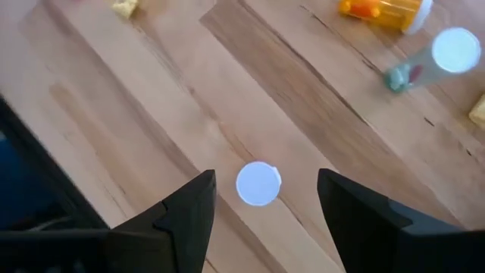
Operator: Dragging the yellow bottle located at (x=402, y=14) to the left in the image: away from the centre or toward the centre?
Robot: toward the centre
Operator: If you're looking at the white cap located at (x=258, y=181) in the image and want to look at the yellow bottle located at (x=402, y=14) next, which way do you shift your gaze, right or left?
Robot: right
